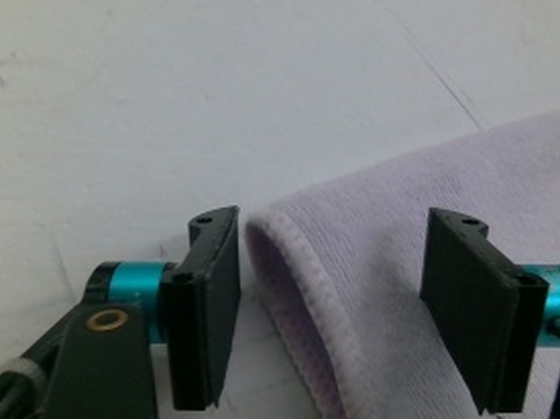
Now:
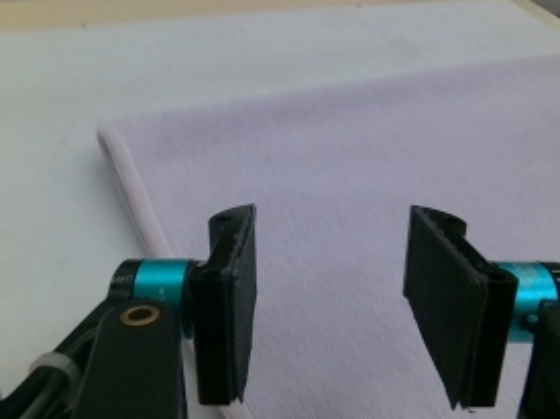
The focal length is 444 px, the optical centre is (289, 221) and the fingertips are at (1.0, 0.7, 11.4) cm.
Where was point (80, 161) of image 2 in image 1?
[142, 6]
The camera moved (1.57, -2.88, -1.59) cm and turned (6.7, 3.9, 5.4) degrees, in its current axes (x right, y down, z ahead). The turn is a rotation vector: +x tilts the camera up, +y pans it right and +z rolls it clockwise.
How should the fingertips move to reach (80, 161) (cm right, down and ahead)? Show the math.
Match in image 1: (142, 6)
Lens distortion: small
Corrected for the turn = (142, 6) rotated by (-6.7, -3.9, -5.4) degrees = (98, 78)
Shift in y = 78 - 161 = -83 px
Pixels from centre = 78 - 221 = -143 px
Depth = (focal length * move down - pixels from centre * move ahead) / shift = (444 * (-2.88) - (-143) * (-1.59)) / (-83) = (-1278.72 - 227.37) / (-83) = -1506.09 / (-83) = 18.1 cm
Right of the camera = (x - centre x) * depth / focal length = (80 - 289) * 18.1 / 444 = -8.5 cm
Down from the camera = (y - centre y) * depth / focal length = (161 - 221) * 18.1 / 444 = -2.4 cm
From the fingertips = (right, down, depth) - fingertips = (-8.5, -2.4, 18.1) - (1.0, 0.7, 11.4) = (-9.5, -3.1, 6.7) cm
Is that point where the fingertips would close? no
